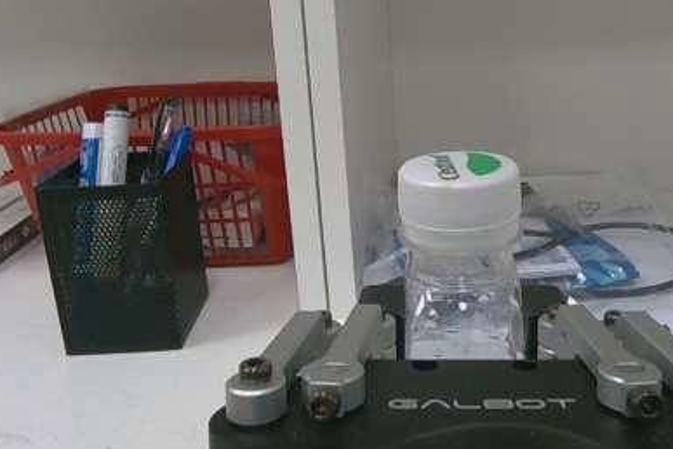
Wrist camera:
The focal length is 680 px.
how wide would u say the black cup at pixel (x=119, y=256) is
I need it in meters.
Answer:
0.092
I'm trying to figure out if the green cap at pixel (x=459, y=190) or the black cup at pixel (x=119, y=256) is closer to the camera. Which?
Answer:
green cap
